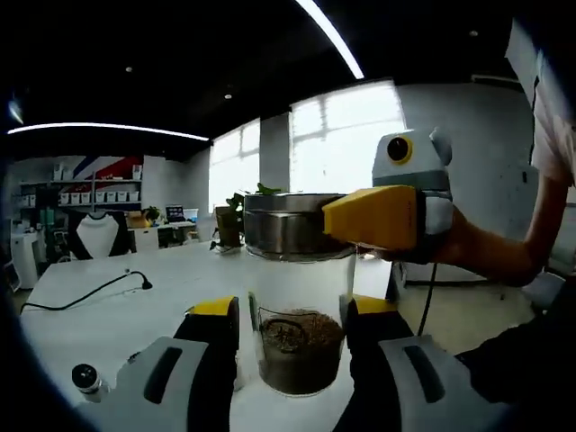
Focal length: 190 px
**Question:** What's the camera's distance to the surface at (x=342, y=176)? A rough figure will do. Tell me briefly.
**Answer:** 239 centimeters, roughly.

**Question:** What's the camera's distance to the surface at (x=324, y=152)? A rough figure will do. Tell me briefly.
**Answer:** 251 centimeters, roughly.

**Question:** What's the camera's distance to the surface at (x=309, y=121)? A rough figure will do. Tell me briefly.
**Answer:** 262 centimeters, roughly.

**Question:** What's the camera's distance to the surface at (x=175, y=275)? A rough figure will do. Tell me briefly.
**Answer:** 56 centimeters, roughly.

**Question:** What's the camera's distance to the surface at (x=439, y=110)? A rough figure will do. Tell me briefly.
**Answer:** 150 centimeters, roughly.

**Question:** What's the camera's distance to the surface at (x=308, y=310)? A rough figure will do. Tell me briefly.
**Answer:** 7 centimeters, roughly.

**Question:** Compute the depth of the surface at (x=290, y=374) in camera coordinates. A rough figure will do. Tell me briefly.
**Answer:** That's 7 centimeters.

